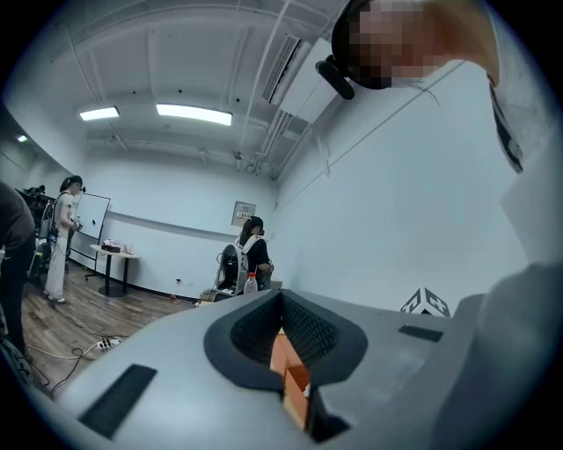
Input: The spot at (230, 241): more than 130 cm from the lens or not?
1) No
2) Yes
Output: 2) Yes
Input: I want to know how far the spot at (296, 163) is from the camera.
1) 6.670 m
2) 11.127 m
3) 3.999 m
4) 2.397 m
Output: 4) 2.397 m
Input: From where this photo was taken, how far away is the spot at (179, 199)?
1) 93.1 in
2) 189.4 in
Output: 1) 93.1 in
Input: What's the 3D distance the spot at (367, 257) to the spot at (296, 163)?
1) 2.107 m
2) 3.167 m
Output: 1) 2.107 m
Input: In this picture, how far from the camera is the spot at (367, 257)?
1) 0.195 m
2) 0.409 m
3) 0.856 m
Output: 3) 0.856 m
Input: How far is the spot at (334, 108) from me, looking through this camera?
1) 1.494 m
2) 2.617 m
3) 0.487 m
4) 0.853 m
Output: 1) 1.494 m
